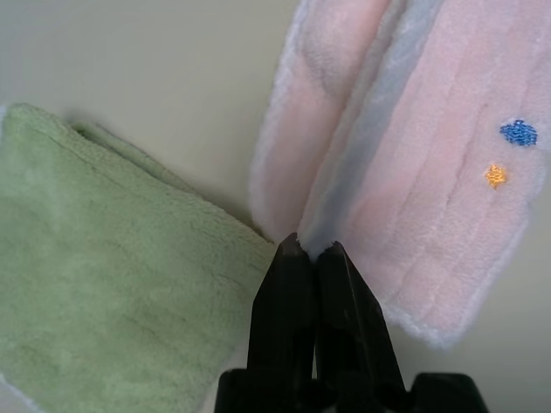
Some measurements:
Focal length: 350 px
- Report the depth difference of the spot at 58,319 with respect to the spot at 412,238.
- 29 mm
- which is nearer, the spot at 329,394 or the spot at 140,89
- the spot at 329,394
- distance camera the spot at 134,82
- 223 mm
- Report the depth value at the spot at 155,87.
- 219 mm
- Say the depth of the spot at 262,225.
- 194 mm
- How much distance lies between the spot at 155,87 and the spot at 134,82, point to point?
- 17 mm
